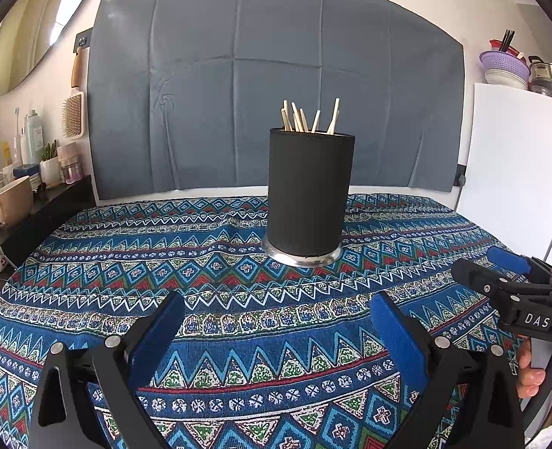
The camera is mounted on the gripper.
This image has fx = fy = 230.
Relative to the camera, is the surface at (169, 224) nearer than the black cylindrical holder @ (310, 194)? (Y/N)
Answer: N
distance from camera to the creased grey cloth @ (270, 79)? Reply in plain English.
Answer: Looks like 17.5 inches.
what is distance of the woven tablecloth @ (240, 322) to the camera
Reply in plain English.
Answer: I'd say 8.0 inches.
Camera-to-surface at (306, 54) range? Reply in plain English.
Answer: Roughly 16.9 inches.
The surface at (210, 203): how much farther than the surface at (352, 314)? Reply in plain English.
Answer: It's 9.0 inches deeper.
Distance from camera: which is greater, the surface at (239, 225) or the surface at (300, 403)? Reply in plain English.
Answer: The surface at (239, 225) lies farther out.
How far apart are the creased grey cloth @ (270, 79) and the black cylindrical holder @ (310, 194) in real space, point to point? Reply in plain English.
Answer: About 13.9 inches, straight-line.
